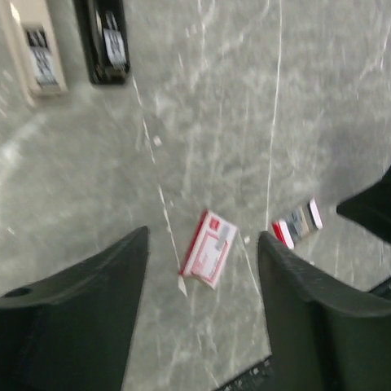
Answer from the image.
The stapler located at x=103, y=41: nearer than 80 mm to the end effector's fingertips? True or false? False.
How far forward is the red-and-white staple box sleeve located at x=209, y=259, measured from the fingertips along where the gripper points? 7.1 cm.
